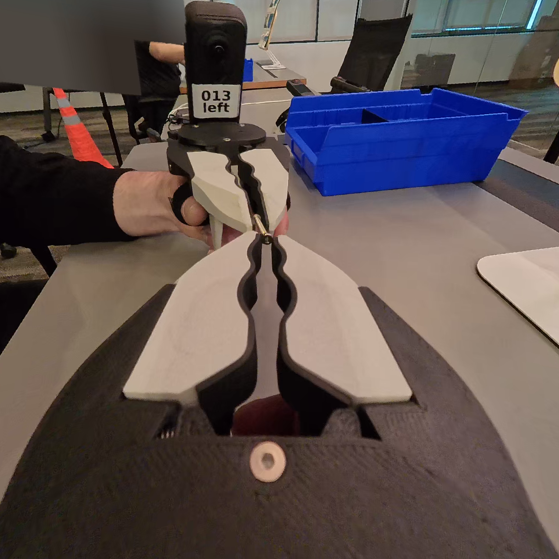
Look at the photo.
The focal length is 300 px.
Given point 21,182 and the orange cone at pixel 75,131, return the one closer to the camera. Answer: point 21,182
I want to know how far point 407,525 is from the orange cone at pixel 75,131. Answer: 288.7cm
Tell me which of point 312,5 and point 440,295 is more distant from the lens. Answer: point 312,5
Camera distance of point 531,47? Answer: 431.3cm
